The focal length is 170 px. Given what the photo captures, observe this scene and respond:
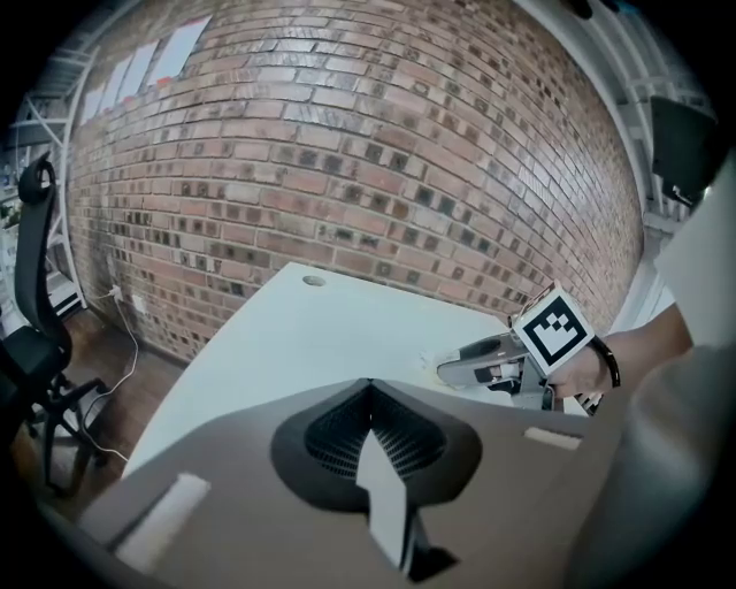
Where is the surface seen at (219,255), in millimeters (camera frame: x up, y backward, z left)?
(122, -450, 471)

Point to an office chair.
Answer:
(29,346)

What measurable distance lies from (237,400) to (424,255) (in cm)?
54.0

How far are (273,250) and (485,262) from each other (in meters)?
0.702

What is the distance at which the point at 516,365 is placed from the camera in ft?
0.503

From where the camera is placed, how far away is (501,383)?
0.184m

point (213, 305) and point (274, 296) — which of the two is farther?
point (213, 305)

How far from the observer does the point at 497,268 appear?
21.70 inches

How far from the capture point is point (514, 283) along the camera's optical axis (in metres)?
0.587

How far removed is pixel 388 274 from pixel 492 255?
38.9 centimetres

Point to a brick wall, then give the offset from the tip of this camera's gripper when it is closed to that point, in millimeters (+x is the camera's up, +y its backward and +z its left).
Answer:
(346,151), offset (421, -260, 58)

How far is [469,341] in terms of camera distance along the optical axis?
378mm

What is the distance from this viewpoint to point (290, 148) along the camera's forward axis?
13.80 inches

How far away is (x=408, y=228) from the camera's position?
18.62 inches

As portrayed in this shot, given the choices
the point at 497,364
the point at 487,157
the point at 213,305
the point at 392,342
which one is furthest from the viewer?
the point at 213,305

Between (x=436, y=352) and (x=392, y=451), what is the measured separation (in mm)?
251

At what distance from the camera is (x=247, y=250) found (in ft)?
1.496

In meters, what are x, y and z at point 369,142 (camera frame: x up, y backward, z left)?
(0.393, -0.362, -0.010)

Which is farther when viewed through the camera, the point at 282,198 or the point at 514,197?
the point at 514,197
